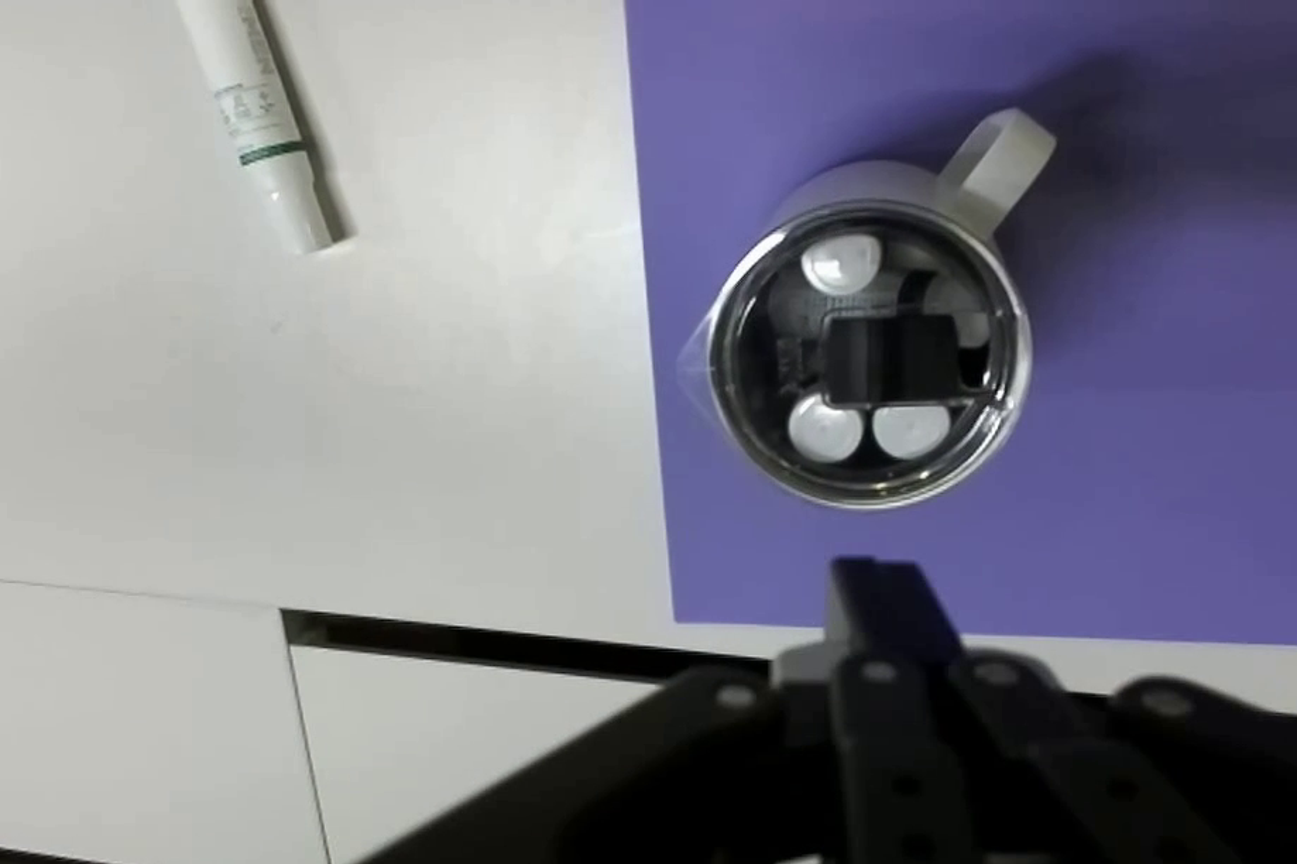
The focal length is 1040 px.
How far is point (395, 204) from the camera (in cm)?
38.6
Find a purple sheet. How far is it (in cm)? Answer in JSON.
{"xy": [1287, 470], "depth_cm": 36.9}
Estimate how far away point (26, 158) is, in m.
0.404
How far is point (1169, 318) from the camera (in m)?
0.355
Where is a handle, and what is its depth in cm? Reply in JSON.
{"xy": [992, 171], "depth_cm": 26.9}
